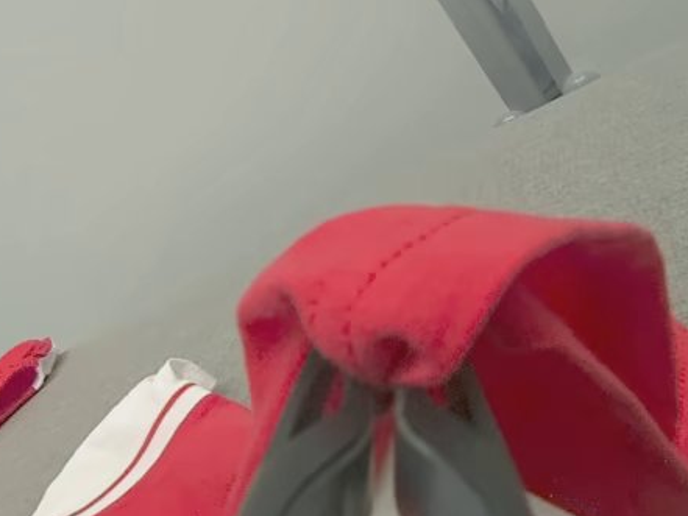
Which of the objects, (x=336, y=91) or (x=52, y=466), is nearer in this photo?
(x=52, y=466)

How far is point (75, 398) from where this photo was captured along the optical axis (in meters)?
0.535

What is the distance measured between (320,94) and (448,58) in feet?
0.430

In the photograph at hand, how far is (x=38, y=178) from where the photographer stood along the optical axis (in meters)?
0.886

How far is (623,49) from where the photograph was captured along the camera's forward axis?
2.206ft

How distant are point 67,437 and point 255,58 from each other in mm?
410

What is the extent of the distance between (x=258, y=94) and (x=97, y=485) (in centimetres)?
48.5

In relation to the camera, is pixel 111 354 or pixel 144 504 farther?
pixel 111 354

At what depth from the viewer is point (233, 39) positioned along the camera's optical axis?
73.7cm

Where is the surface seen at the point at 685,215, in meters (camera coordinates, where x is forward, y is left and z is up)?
(0.279, -0.126, 0.015)

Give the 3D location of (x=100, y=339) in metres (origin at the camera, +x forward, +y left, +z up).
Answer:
(0.605, 0.188, -0.063)

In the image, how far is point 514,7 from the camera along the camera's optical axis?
0.672 metres

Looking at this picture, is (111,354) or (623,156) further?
(111,354)

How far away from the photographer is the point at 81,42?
76.7 centimetres

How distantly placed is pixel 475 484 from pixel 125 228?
88.2cm

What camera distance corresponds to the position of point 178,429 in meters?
0.357

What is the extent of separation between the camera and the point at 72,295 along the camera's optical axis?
99.7 cm

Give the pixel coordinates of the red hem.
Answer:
[453,295]
